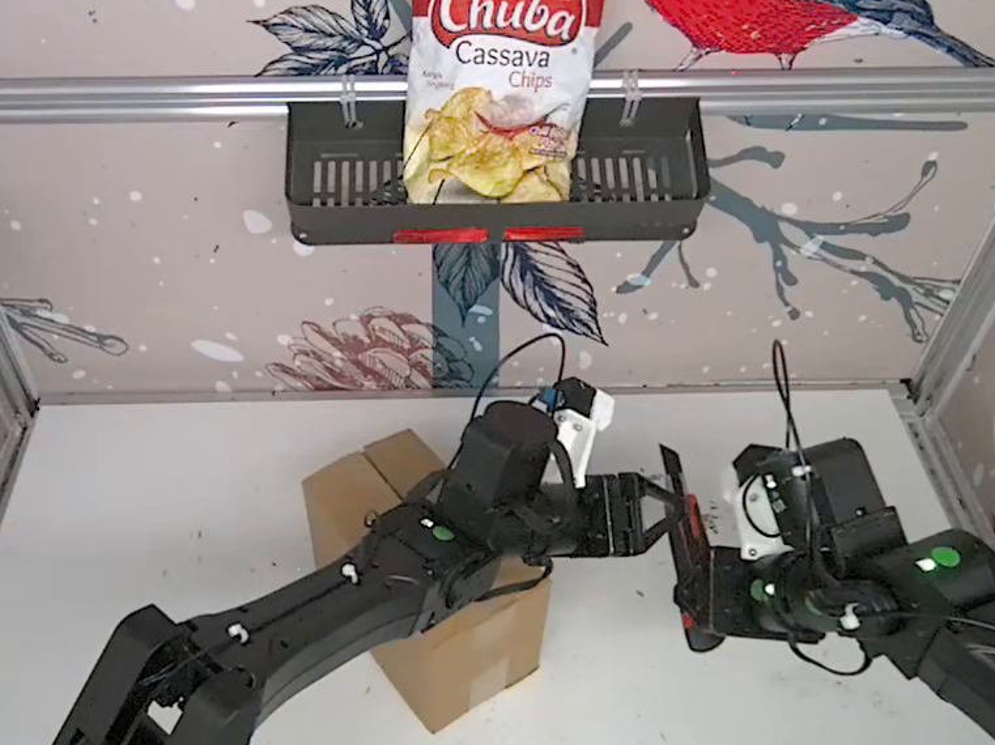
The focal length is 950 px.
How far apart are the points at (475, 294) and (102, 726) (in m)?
0.79
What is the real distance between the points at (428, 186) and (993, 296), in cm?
71.9
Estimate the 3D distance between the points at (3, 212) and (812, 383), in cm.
103.6
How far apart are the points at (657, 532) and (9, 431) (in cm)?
90.5
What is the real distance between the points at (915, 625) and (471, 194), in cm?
54.7
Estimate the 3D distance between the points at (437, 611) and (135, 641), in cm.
22.0
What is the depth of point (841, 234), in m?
1.10
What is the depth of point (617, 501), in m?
0.76
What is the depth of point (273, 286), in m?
1.17
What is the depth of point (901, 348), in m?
1.22
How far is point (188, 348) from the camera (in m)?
1.23
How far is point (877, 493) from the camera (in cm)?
61.1
